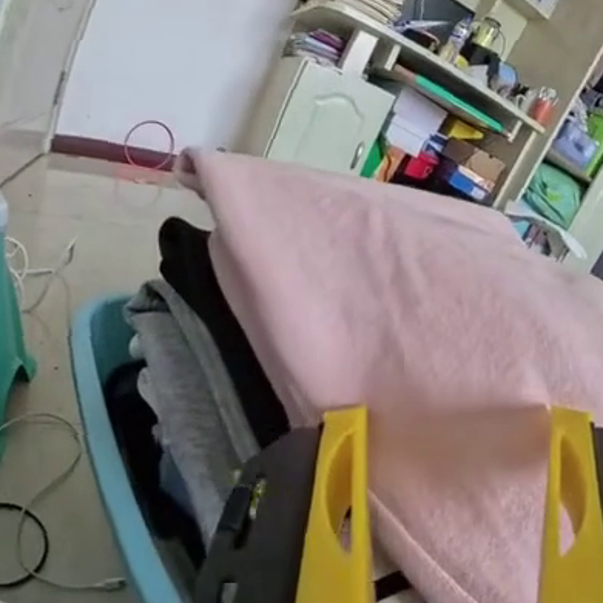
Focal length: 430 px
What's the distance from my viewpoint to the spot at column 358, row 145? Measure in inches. 76.5 inches
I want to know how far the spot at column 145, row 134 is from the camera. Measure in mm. 2372 millimeters
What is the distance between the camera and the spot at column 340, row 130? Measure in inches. 74.9 inches
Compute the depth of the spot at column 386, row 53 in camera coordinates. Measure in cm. 189.6 centimeters
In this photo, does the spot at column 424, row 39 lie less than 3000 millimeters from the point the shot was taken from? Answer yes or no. yes
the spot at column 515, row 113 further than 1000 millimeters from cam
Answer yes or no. yes
